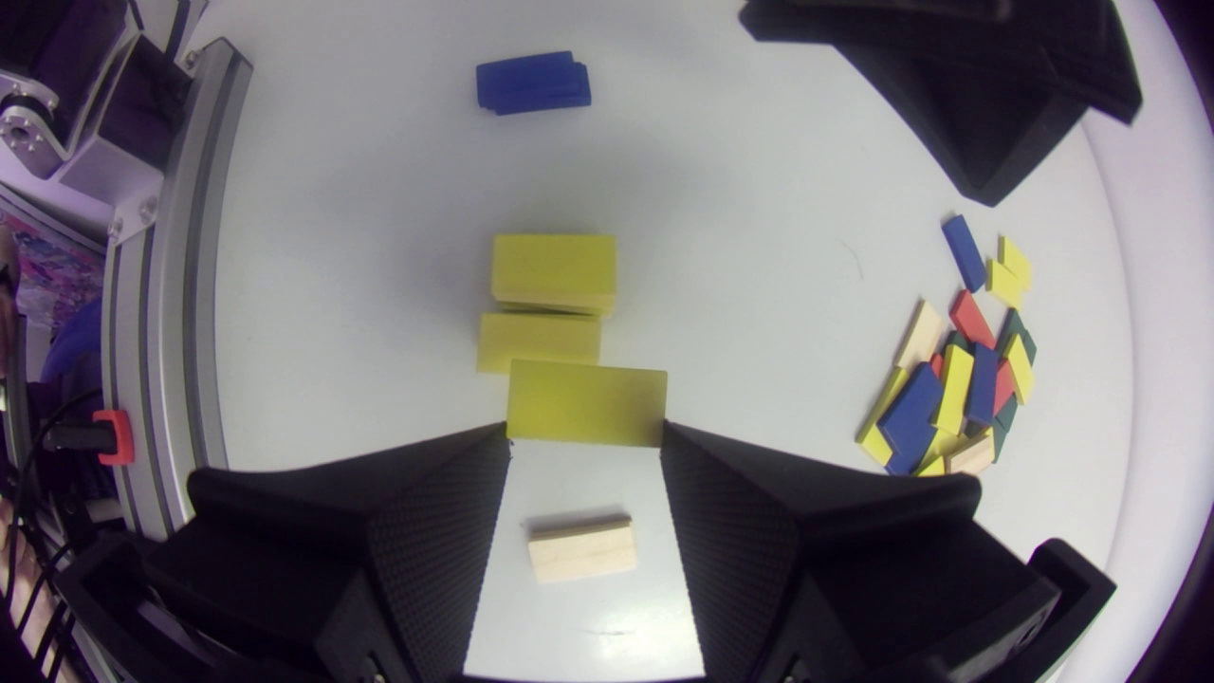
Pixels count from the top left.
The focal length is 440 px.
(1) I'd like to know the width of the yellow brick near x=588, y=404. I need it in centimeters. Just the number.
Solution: 2.5
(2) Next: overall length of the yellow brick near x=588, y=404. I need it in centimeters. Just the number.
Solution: 5.1
